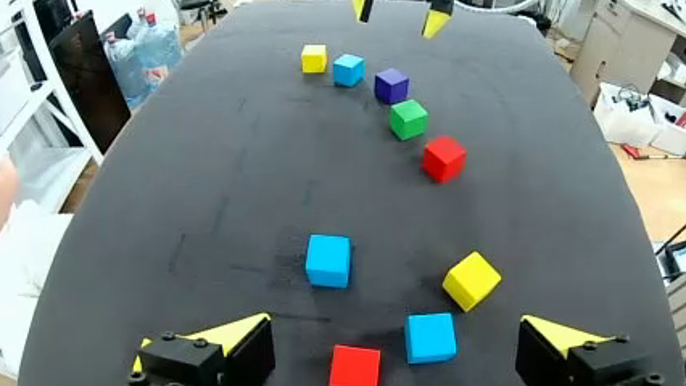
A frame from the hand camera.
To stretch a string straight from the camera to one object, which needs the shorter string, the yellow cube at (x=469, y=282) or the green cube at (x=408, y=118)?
The yellow cube

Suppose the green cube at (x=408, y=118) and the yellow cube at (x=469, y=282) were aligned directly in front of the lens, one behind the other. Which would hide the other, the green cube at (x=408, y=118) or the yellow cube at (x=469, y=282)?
The yellow cube

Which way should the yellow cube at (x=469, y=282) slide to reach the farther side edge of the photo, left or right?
Left

